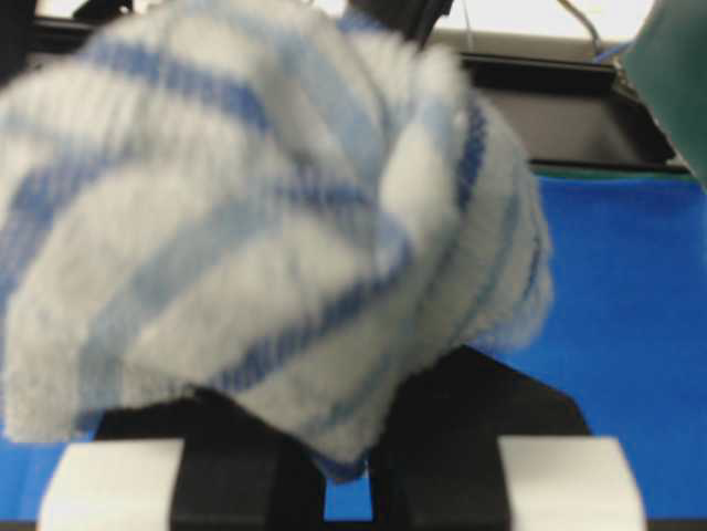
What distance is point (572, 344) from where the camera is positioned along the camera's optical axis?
1.561 feet

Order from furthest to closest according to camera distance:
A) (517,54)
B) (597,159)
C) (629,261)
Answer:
(517,54) → (597,159) → (629,261)

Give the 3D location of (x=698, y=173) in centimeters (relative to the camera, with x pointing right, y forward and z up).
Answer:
(28.4, 58.4, 8.4)

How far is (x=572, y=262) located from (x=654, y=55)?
248mm

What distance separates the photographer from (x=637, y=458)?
42.3 cm

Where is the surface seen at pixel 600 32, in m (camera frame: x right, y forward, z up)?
(0.287, 0.821, 0.279)

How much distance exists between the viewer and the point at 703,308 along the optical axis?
50.9cm

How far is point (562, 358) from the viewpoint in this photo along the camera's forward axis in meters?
0.466

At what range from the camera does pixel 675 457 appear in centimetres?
42.6

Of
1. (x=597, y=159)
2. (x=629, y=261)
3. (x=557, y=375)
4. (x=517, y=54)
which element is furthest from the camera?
(x=517, y=54)

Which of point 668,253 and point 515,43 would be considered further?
point 515,43

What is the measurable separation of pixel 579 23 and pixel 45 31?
57.7 cm

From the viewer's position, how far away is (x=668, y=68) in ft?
2.059

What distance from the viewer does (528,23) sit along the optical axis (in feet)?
2.674

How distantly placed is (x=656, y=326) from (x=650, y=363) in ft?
0.111

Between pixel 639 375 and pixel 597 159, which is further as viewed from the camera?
pixel 597 159

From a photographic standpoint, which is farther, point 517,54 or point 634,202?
point 517,54

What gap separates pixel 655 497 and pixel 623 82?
0.428 meters

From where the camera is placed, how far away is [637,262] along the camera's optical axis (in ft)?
1.752

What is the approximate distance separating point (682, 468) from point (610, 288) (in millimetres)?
140

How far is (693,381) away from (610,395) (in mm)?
62

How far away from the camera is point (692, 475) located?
1.375 feet

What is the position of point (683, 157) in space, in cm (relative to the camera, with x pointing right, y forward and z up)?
(28.0, 60.3, 10.0)
